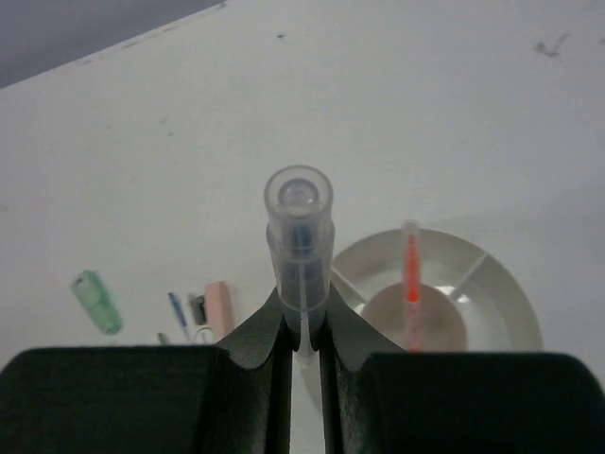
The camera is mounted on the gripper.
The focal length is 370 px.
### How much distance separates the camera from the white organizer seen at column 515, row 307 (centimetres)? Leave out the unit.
23.3

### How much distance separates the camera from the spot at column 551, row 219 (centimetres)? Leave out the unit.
31.9

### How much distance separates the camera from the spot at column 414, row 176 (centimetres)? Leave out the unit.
36.7

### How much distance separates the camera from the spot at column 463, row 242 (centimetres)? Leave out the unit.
23.9

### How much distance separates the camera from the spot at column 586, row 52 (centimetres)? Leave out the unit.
36.5

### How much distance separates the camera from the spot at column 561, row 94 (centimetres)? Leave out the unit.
35.7

